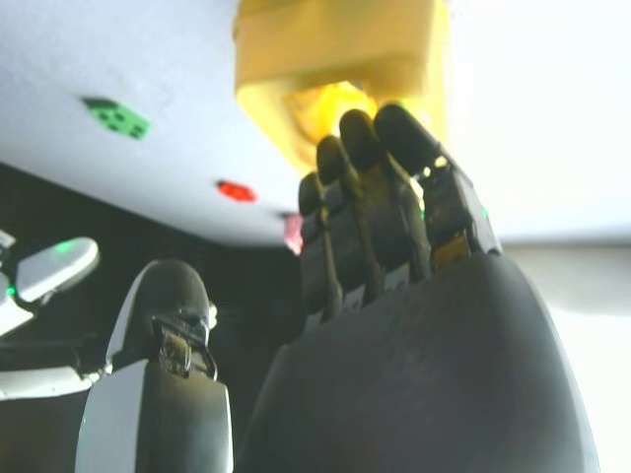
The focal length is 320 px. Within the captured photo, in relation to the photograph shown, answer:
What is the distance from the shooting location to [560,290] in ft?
1.324

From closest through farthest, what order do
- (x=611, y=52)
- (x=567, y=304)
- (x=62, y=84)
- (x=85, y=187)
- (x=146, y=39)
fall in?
(x=611, y=52)
(x=146, y=39)
(x=62, y=84)
(x=567, y=304)
(x=85, y=187)

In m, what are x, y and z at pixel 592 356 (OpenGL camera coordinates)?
(0.306, -0.132, -0.375)

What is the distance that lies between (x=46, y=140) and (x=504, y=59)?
0.439 metres

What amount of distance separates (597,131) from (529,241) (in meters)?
0.224

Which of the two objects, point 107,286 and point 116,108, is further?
point 107,286

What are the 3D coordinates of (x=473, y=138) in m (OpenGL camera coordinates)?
(0.106, 0.081, -0.243)

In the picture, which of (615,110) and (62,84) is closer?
(615,110)

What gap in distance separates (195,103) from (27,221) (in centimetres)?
41.0

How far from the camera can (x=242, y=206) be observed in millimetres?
452

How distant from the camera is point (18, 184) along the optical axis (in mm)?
440

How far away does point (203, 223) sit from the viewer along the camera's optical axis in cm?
57.7

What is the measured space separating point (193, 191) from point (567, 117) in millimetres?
405

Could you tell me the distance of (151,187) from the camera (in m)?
0.438

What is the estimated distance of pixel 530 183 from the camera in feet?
0.954

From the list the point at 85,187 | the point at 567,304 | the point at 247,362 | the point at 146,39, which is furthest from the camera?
the point at 247,362

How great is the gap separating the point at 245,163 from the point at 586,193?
0.325 meters

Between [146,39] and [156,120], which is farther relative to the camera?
[156,120]

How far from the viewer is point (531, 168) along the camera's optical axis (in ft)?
0.879

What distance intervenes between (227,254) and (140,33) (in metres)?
0.559

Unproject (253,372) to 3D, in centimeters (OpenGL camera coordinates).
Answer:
(-17.2, -27.2, -68.3)

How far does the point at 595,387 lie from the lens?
14.47 inches

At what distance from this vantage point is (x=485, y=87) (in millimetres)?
193
